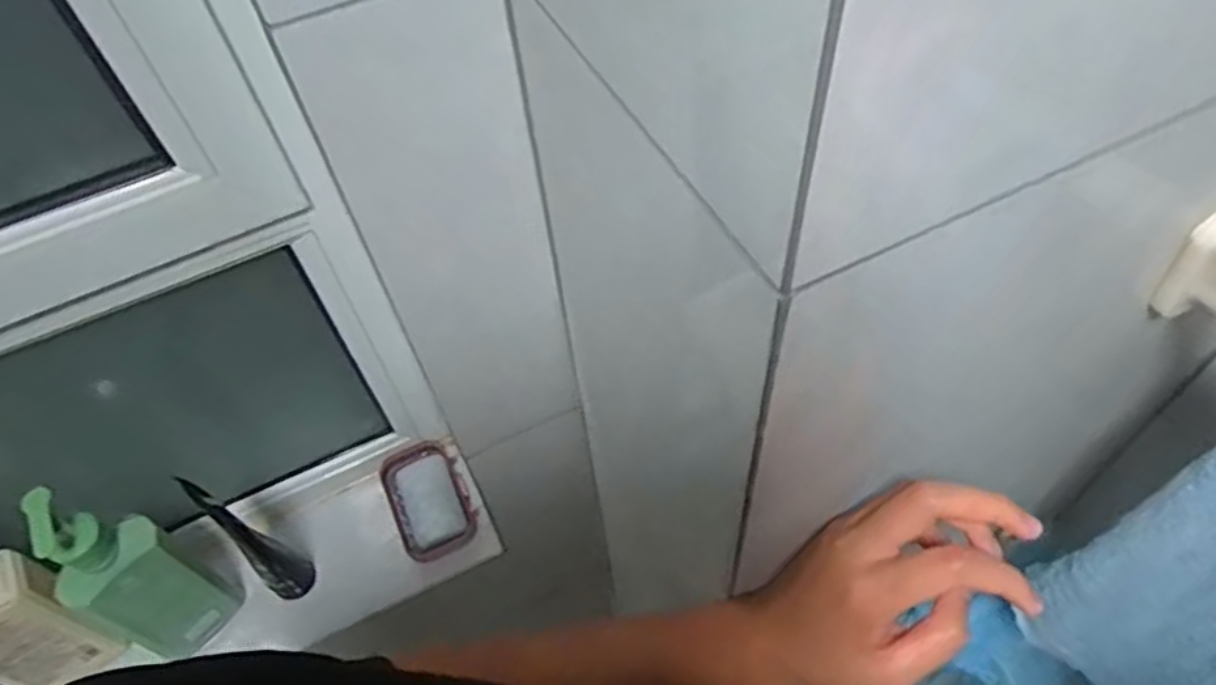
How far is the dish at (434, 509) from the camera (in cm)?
86.1
